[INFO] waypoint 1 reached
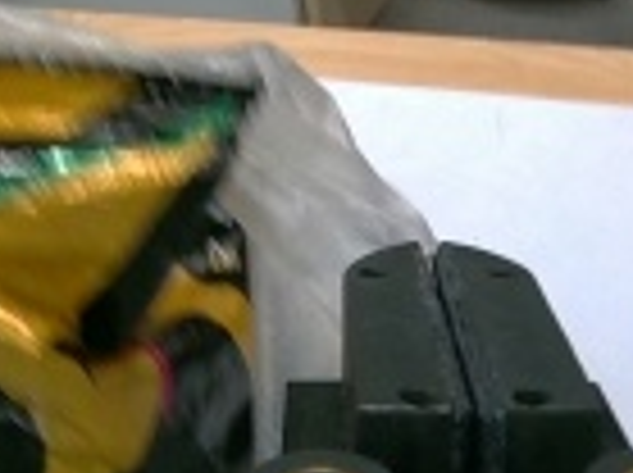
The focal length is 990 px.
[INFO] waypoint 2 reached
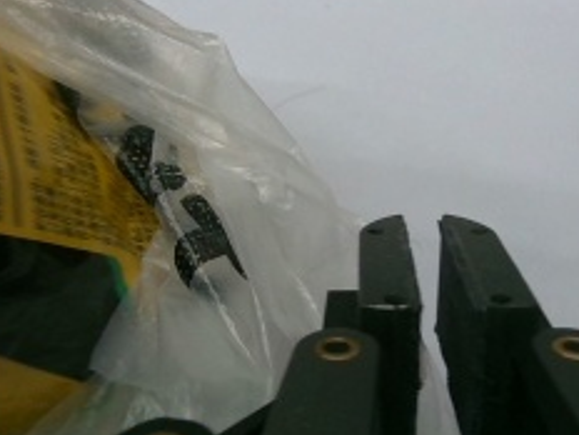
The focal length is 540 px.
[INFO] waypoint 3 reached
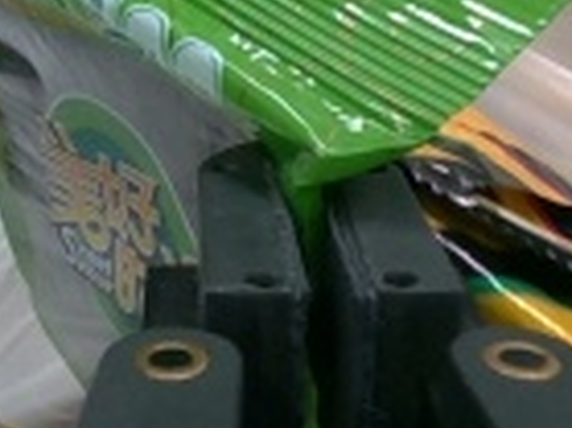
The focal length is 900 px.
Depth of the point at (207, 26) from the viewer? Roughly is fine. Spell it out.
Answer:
Ten centimetres.
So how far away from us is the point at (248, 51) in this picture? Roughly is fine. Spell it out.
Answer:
Ten centimetres.
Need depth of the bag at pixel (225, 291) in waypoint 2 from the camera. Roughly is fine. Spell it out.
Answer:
Seventeen centimetres.
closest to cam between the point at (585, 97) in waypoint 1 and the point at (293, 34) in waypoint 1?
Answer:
The point at (585, 97) in waypoint 1.
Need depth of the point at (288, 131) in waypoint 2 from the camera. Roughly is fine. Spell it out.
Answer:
Twenty-two centimetres.
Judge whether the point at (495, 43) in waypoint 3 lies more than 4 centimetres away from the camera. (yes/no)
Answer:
Yes.
